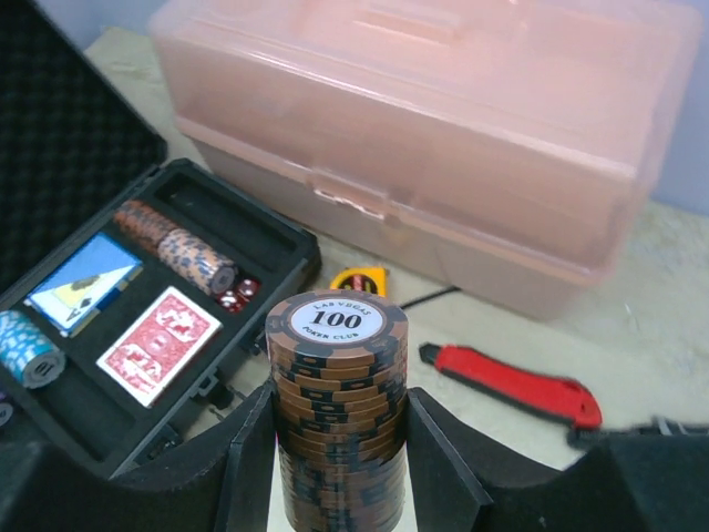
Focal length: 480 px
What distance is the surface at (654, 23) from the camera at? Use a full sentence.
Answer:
From where the picture was taken, the surface at (654, 23) is about 14.2 inches away.
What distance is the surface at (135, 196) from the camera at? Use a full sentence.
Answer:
From where the picture was taken, the surface at (135, 196) is about 19.9 inches away.
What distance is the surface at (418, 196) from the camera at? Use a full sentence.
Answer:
From where the picture was taken, the surface at (418, 196) is about 15.2 inches away.
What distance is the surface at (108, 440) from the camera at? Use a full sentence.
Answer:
From where the picture was taken, the surface at (108, 440) is about 15.7 inches away.
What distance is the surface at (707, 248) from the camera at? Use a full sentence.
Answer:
From where the picture was taken, the surface at (707, 248) is about 19.4 inches away.
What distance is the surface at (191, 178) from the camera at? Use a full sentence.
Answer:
From where the picture was taken, the surface at (191, 178) is about 20.5 inches away.
